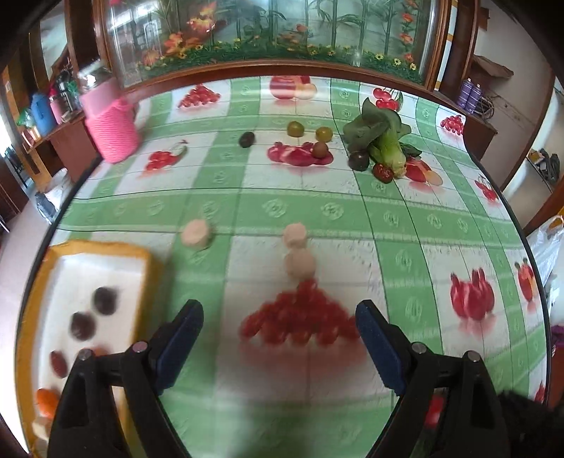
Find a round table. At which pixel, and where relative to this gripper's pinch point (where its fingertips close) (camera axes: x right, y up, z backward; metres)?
(317, 211), offset (0.039, 0.066, -0.082)

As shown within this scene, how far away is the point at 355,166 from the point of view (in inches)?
9.81

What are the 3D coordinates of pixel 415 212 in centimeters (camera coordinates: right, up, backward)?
(16.1, 3.5, -21.8)

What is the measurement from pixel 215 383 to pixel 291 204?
0.176 m

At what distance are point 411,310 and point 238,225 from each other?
6.97 inches

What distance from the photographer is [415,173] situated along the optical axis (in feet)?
0.862

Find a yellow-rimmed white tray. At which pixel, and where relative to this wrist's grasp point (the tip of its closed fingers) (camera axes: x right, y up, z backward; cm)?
(150, 268), offset (-8.9, 1.7, -0.1)

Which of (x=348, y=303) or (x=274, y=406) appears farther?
(x=348, y=303)

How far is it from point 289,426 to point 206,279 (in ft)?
0.438

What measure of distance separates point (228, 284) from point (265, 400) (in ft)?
0.314

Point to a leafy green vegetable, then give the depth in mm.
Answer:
[382, 136], 237 mm

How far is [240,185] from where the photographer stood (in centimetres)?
23.2

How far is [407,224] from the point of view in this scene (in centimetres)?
20.7

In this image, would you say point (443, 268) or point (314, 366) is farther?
point (443, 268)

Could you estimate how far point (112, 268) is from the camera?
16.9 centimetres

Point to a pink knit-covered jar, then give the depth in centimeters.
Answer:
[111, 129], 22.5 centimeters

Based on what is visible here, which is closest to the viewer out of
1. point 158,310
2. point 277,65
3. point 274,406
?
point 274,406

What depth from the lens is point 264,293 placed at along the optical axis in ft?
0.546

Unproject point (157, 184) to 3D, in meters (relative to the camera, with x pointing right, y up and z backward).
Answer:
(-0.153, 0.074, -0.237)

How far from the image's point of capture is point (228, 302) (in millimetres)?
161

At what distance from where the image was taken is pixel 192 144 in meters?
0.286
